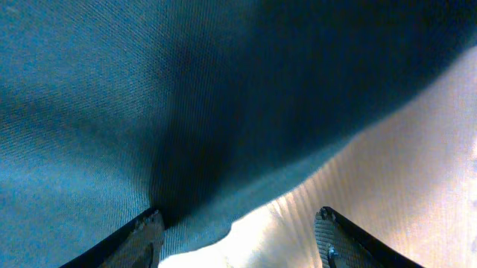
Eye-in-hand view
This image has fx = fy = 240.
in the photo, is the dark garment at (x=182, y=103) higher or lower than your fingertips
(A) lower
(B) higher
(B)
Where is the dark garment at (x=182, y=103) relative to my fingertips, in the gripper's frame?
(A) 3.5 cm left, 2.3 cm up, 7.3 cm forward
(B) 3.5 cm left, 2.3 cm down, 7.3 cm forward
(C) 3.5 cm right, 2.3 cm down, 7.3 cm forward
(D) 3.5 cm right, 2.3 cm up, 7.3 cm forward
(A)
